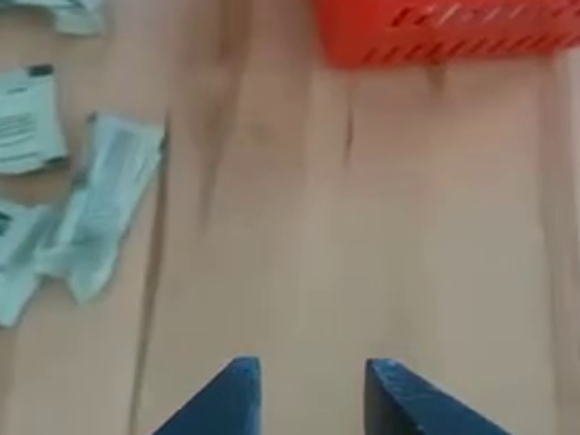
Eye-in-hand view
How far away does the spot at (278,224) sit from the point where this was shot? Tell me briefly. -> Its depth is about 8.0 inches.
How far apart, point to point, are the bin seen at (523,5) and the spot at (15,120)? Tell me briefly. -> Just about 5.6 inches.
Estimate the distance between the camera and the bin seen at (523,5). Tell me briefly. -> Looks like 7.5 inches.
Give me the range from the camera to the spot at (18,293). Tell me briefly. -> 7.0 inches, roughly.
